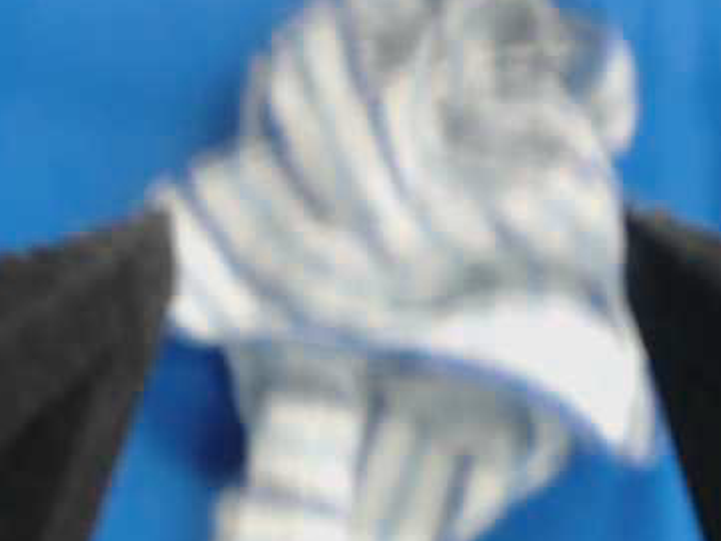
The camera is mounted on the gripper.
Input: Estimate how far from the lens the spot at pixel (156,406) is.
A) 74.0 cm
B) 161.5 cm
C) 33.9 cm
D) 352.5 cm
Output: C) 33.9 cm
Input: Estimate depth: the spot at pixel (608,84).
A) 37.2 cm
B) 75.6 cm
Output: A) 37.2 cm
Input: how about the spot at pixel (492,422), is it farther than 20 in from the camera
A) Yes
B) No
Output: B) No
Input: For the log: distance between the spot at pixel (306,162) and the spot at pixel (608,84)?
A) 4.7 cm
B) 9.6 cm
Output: B) 9.6 cm
